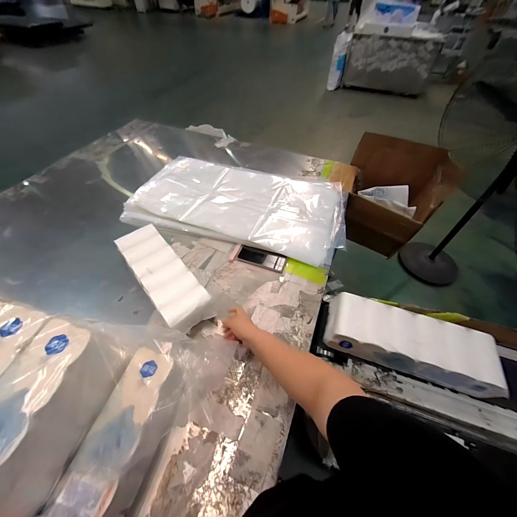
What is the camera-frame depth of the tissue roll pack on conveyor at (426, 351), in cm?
64.3
